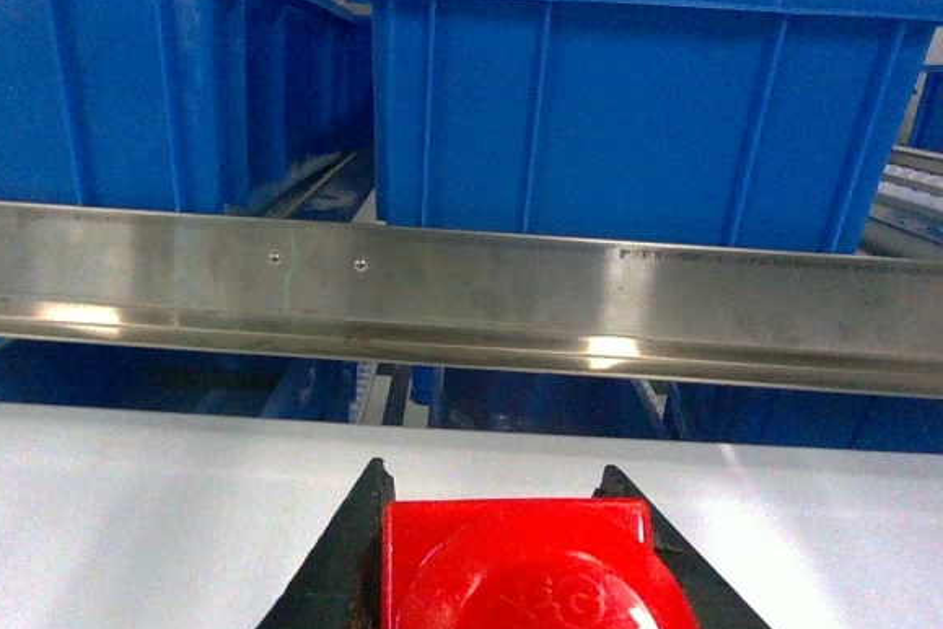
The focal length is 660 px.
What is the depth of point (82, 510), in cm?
44.0
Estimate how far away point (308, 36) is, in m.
0.61
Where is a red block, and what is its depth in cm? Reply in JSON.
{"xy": [526, 608], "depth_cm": 6.3}
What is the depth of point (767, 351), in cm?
45.2
